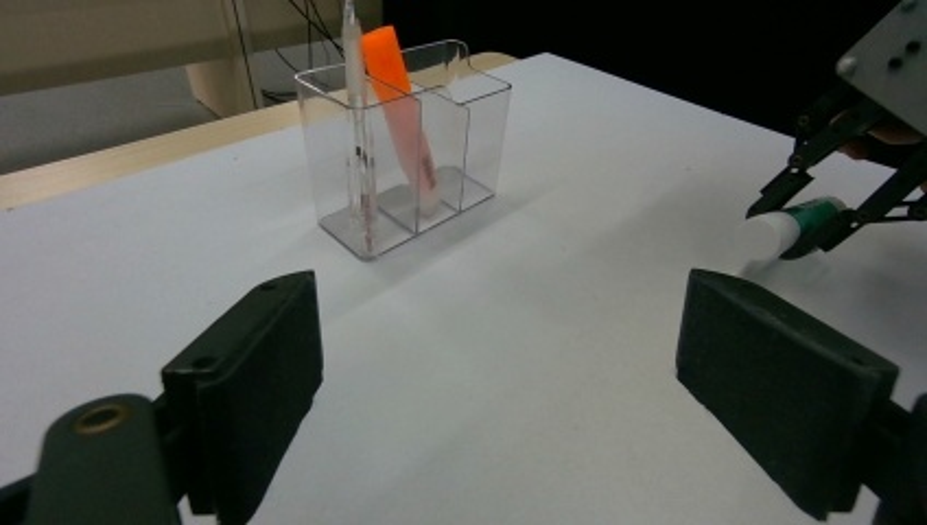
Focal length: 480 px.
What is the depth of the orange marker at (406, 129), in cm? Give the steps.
Actual span ≈ 11.4 cm
Edge pixels: (374, 29), (432, 210)
Span in pixels = √((432 - 374)² + (210 - 29)²) = 190 px
Distance from the camera = focal length · actual span / span in pixels = 480 · 11.4 / 190 = 28.8 cm
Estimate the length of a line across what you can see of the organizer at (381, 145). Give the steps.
Actual span ≈ 13.3 cm
Edge pixels: (309, 171), (503, 129)
Span in pixels = √((503 - 309)² + (171 - 129)²) = 198 px
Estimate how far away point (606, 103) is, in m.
0.540
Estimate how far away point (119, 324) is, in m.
0.250
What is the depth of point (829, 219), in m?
0.273
